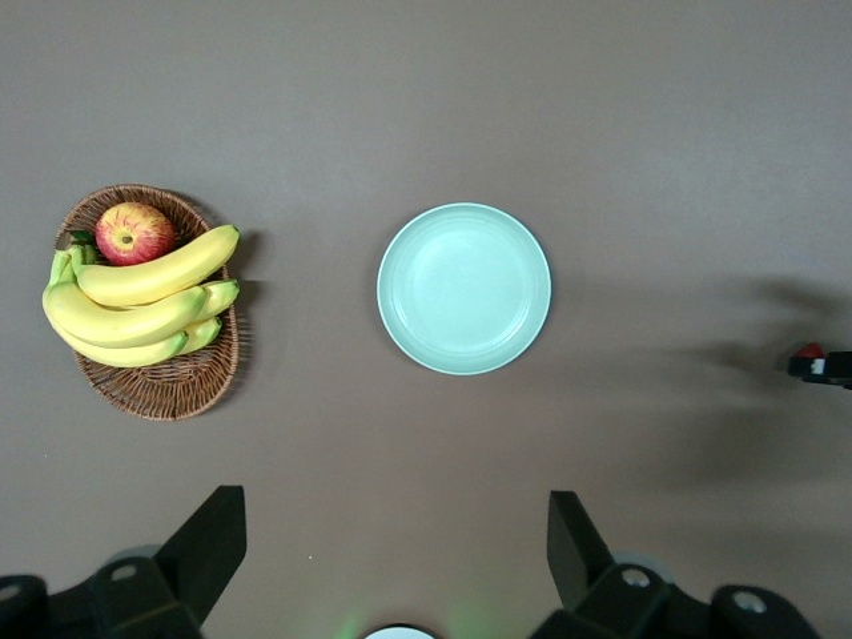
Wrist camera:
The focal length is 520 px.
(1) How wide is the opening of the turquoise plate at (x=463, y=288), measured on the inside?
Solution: 18.6 cm
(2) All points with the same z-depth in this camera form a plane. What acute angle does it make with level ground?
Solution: 10°
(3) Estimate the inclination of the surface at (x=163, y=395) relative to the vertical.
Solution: 62°
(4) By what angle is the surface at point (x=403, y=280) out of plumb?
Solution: 69°
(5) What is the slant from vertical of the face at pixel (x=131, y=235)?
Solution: 86°
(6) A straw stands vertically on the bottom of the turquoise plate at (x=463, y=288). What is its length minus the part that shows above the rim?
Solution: 1.8 cm
